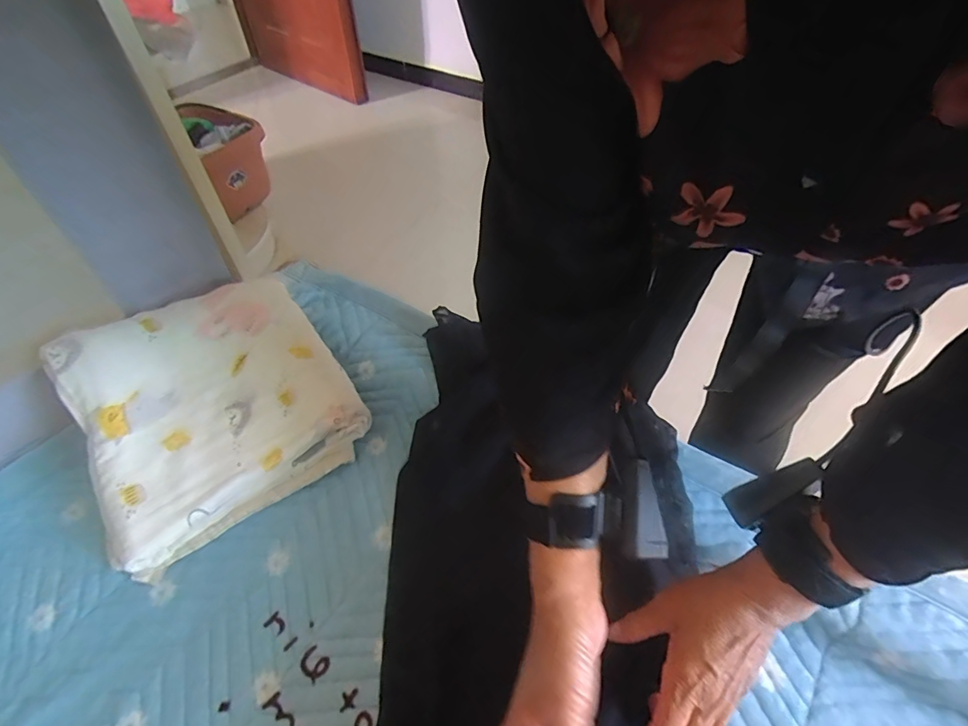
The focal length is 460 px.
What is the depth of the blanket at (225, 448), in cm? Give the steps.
Opposite edges: (91, 483), (359, 393)
Real span ~ 30.7 cm
Span in pixels = sqrt((359 - 91)**2 + (483 - 393)**2) = 283 px
Depth = focal length * real span / span in pixels = 460 * 30.7 / 283 = 49.9 cm
